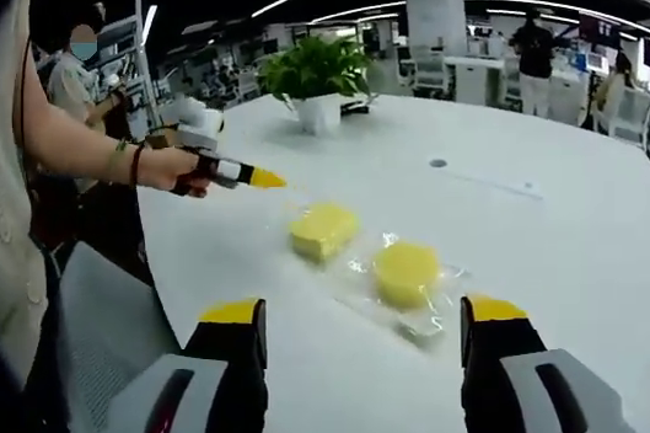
* **the potted plant near x=307, y=78 depth value:** 66.6 cm.
* **breadth of the bagged yellow block near x=327, y=228:** 10.2 cm.
* **depth reading for the bagged yellow block near x=327, y=228:** 37.3 cm.
